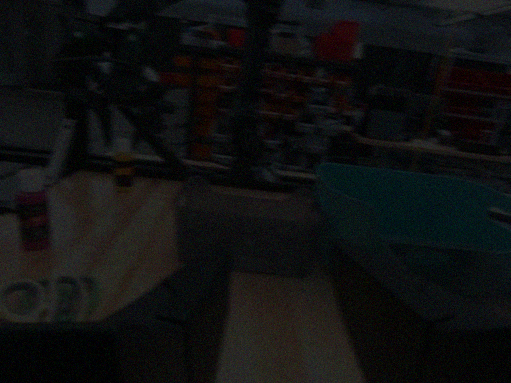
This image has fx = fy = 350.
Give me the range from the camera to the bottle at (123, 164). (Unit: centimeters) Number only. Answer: 64.7
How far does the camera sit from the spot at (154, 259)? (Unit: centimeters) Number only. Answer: 44.0
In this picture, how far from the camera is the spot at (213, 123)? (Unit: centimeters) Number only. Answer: 245.4
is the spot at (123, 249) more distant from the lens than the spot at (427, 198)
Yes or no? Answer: No.
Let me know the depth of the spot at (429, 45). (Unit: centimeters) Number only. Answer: 479.8
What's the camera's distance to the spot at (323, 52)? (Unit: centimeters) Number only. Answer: 220.2
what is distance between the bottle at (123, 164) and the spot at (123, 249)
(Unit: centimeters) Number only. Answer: 24.4
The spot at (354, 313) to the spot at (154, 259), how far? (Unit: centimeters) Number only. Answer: 38.9
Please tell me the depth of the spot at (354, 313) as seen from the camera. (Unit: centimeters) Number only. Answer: 8.7
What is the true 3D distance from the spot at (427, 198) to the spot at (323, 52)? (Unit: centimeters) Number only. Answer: 183.4
